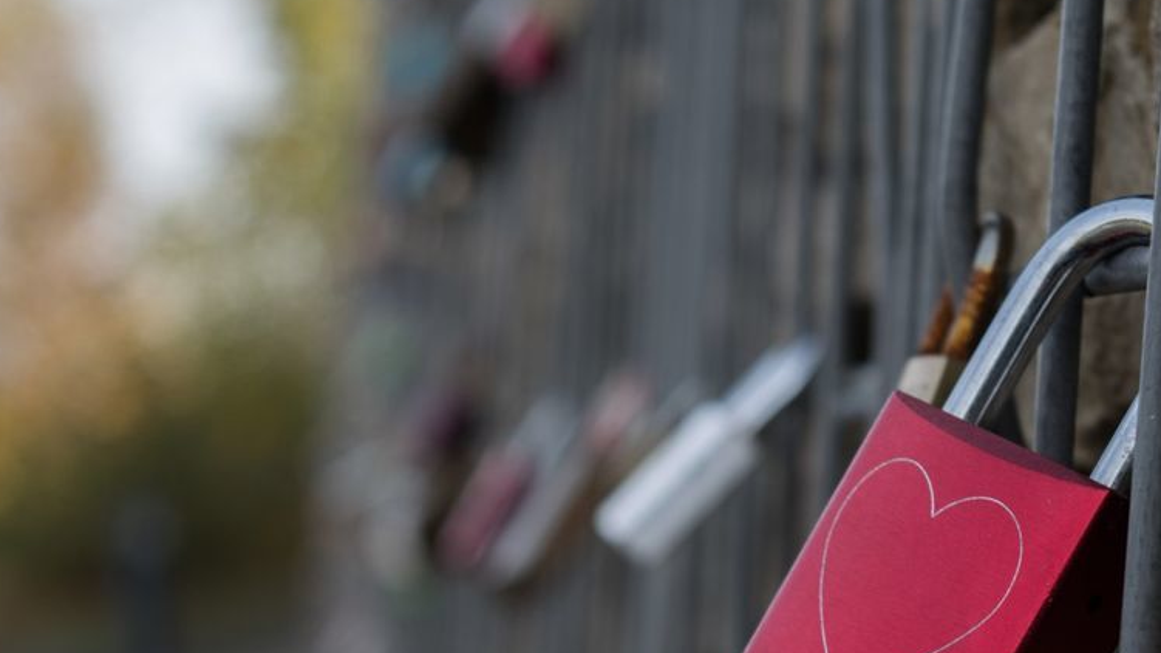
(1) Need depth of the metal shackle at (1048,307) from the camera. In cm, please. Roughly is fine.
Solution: 39 cm
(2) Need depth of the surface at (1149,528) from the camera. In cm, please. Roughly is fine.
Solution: 36 cm
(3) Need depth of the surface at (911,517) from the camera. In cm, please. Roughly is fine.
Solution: 37 cm
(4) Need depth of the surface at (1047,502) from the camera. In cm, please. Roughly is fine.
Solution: 36 cm
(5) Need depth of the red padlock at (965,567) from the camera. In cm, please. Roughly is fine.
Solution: 36 cm
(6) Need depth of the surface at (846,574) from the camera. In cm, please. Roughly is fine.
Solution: 37 cm
